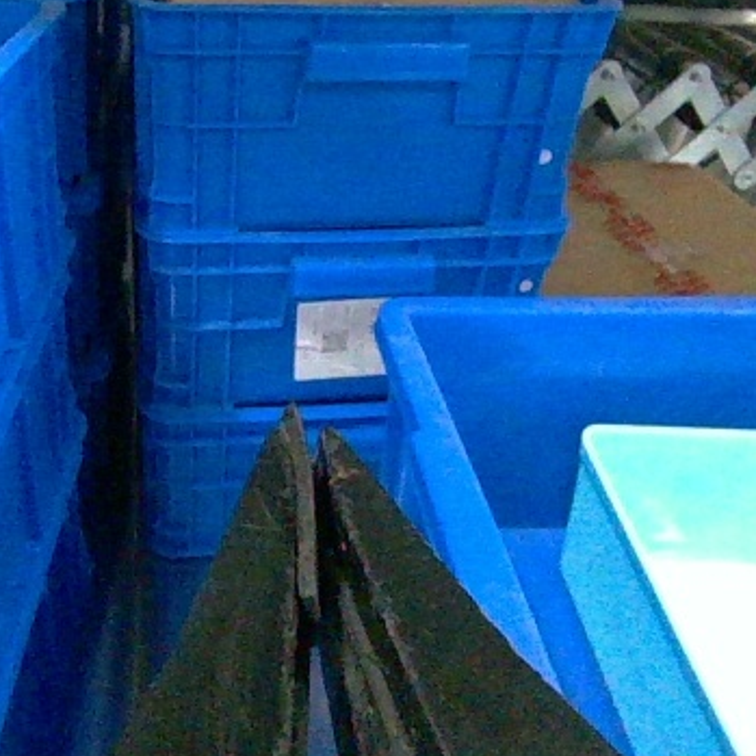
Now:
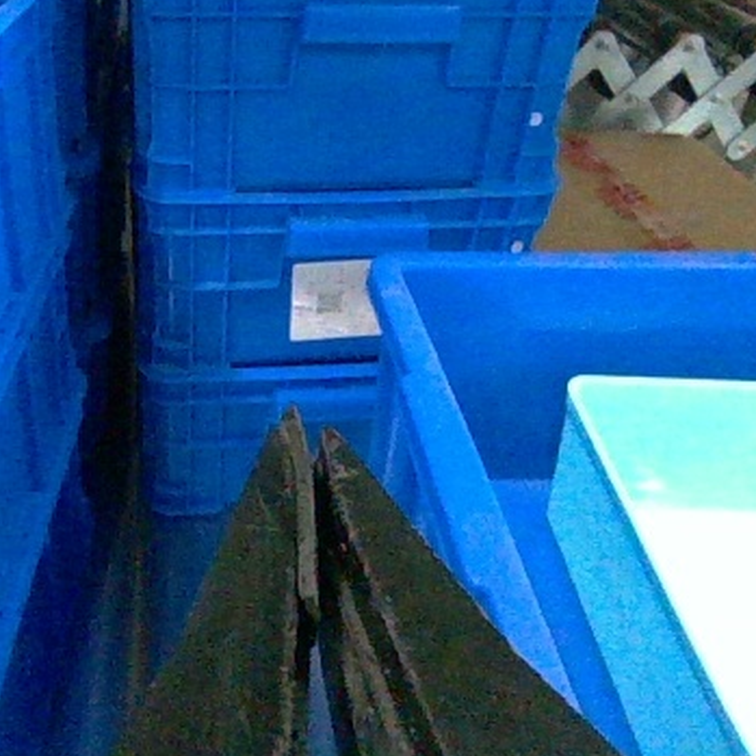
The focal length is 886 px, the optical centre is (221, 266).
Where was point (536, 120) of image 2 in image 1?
[545, 158]
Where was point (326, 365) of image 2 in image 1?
[330, 404]
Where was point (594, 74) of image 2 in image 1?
[600, 103]
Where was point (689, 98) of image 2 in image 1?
[696, 127]
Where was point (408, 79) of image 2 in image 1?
[414, 117]
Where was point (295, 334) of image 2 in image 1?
[300, 374]
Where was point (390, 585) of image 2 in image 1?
on the gripper
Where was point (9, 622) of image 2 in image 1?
[5, 681]
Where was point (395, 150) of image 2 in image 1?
[401, 188]
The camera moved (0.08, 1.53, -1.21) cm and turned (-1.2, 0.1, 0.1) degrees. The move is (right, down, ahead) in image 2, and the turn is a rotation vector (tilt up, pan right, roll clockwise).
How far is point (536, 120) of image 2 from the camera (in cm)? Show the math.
In image 1: (545, 158)
Lens distortion: small
With the camera's turn undone = (545, 158) rotated by (1.2, -0.1, -0.1) degrees = (544, 139)
Parallax in y = 139 - 120 = 19 px
Pixels from centre = 139 - 266 = -127 px
Depth = (focal length * move down - pixels from centre * move ahead) / parallax = (886 * 1.53 - (-127) * (-1.21)) / 19 = (1355.58 - 153.67) / 19 = 1201.91 / 19 = 63.3 cm
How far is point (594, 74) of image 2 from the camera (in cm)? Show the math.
In image 1: (600, 103)
Lens distortion: small
With the camera's turn undone = (600, 103) rotated by (1.2, -0.1, -0.1) degrees = (599, 83)
Parallax in y = 83 - 74 = 9 px, too small to triangulate
Estimated depth ≈ 110.0 cm
